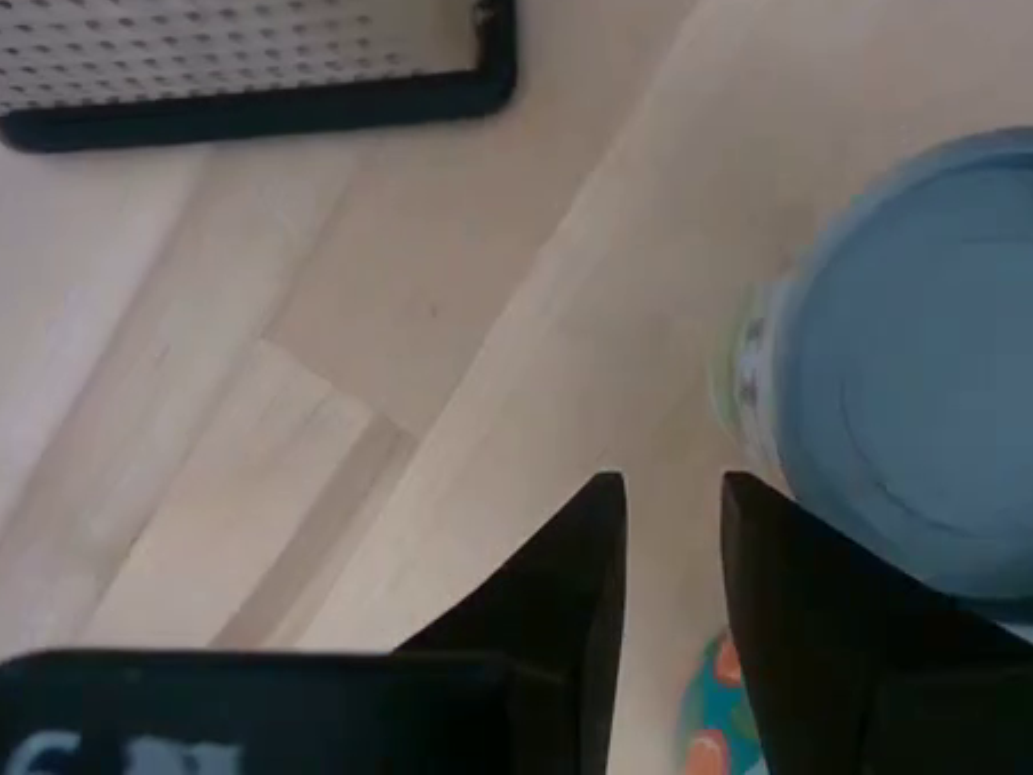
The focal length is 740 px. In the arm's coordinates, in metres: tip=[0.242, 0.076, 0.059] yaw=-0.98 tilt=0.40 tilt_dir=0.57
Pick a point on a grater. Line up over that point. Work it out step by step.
Grater: at (108, 46)
Going straight down, the gripper lands at: (641, 464)
Error right in the picture ≈ -0.103 m
Error up in the picture ≈ 0.083 m
Picture right, in the arm's axes = (cos(yaw), sin(yaw)) = (cos(-0.98), sin(-0.98)) = (0.557, -0.830)
Picture up, in the arm's axes = (-sin(yaw), cos(yaw)) = (0.830, 0.557)
Move = error right * picture right + error up * picture up = -0.103 * (0.557, -0.830) + 0.083 * (0.830, 0.557) = (0.012, 0.132) m
Target = tip + move = (0.242, 0.076) + (0.012, 0.132) = (0.254, 0.208) m
Length of the move = sqrt(0.012^2 + 0.132^2) = 0.133 m
Already lined up (within 0.02 m)? 0.133 >= 0.02, so no
